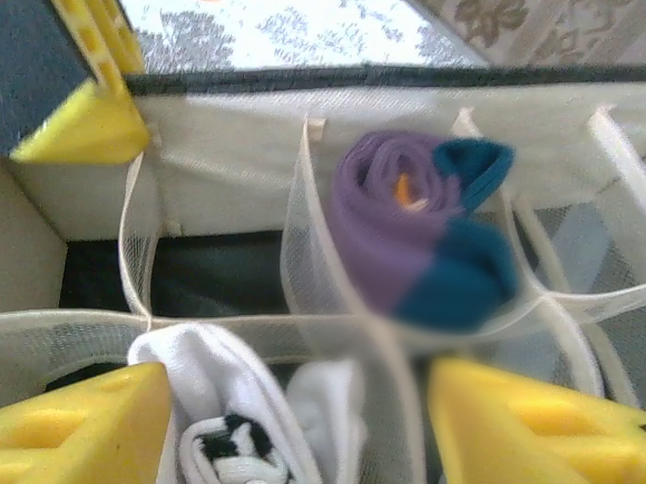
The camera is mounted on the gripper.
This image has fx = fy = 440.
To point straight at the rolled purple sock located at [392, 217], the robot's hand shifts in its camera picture up.
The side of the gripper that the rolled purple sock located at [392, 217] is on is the right.
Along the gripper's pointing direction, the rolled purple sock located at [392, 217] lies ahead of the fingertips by 5 cm.
